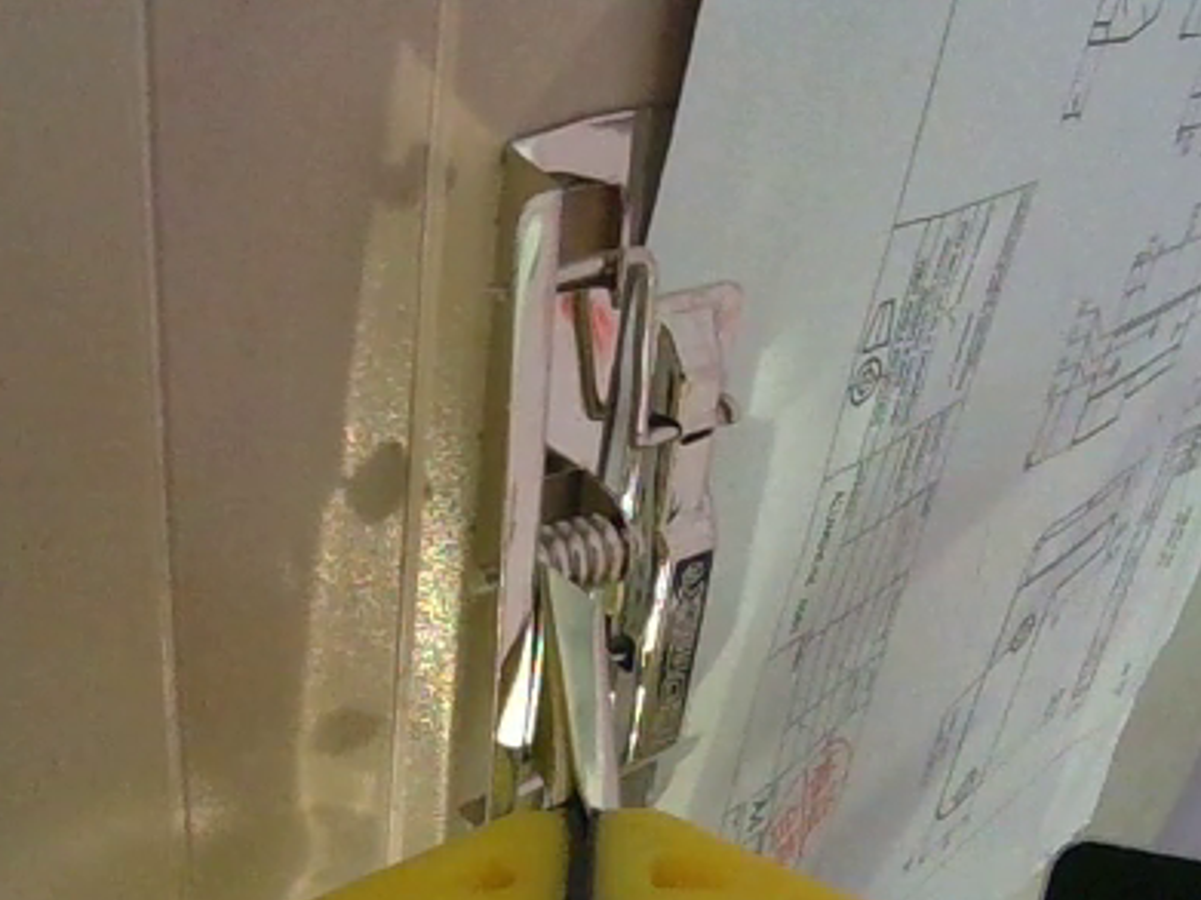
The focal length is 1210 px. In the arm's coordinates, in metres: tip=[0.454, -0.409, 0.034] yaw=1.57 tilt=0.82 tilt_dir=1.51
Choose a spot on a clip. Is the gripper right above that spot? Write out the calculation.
Clip: pixel (600, 459)
Spot straight below the gripper: (513, 751)
Gap right in the picture ~ 0.014 m
Gap up in the picture ~ 0.021 m
Picture right, in the arm's axes = (cos(yaw), sin(yaw)) = (cos(1.57), sin(1.57)) = (0.001, 1.000)
Picture up, in the arm's axes = (-sin(yaw), cos(yaw)) = (-1.000, 0.001)
Move = gap right * picture right + gap up * picture up = 0.014 * (0.001, 1.000) + 0.021 * (-1.000, 0.001) = (-0.021, 0.014) m
New position = tip + move = (0.454, -0.409) + (-0.021, 0.014) = (0.433, -0.395) m
Distance to move = sqrt((-0.021)**2 + 0.014**2) = 0.025 m
Lined up (within 0.02 m)? 0.025 >= 0.02, so no
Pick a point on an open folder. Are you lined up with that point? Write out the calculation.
Open folder: pixel (47, 305)
Spot straight below the gripper: (513, 751)
Gap right in the picture ~ -0.026 m
Gap up in the picture ~ 0.048 m
Picture right, in the arm's axes = (cos(yaw), sin(yaw)) = (cos(1.57), sin(1.57)) = (0.001, 1.000)
Picture up, in the arm's axes = (-sin(yaw), cos(yaw)) = (-1.000, 0.001)
Move = gap right * picture right + gap up * picture up = -0.026 * (0.001, 1.000) + 0.048 * (-1.000, 0.001) = (-0.048, -0.026) m
New position = tip + move = (0.454, -0.409) + (-0.048, -0.026) = (0.406, -0.435) m
Distance to move = sqrt((-0.048)**2 + (-0.026)**2) = 0.055 m
Lined up (within 0.02 m)? 0.055 >= 0.02, so no
